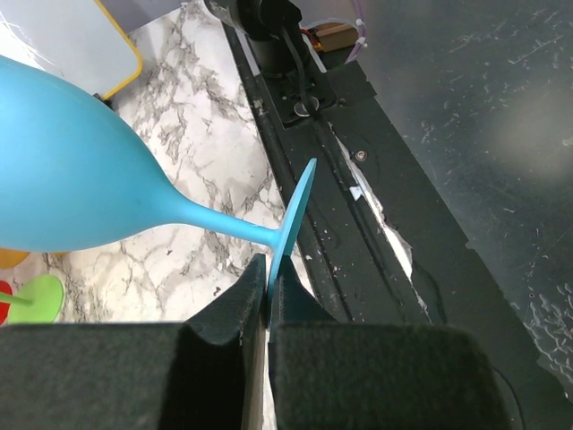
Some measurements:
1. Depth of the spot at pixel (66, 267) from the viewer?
About 424 mm
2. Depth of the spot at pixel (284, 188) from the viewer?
About 390 mm
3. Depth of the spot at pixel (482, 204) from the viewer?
About 322 mm
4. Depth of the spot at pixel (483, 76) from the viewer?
About 380 mm
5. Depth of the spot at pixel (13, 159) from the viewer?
About 118 mm
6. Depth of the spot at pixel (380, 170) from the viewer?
About 364 mm
